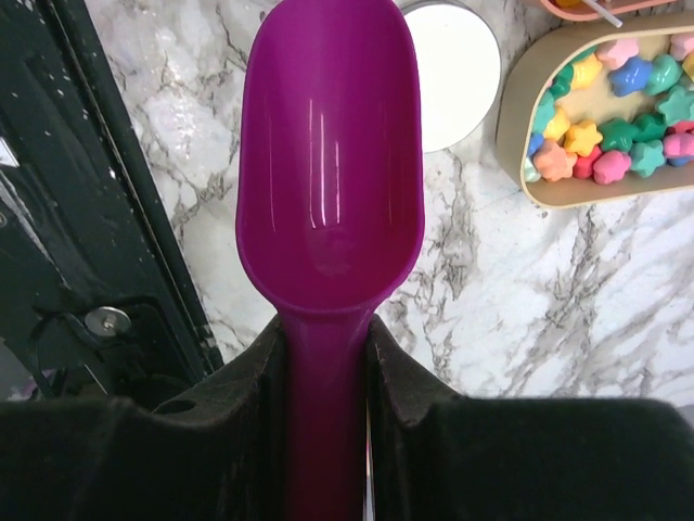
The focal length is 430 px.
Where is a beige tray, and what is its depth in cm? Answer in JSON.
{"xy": [553, 51], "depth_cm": 22.2}
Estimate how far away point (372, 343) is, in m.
0.108
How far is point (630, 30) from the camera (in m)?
0.211
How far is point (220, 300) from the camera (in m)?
0.326
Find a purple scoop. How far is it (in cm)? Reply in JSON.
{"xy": [331, 214], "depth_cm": 14.9}
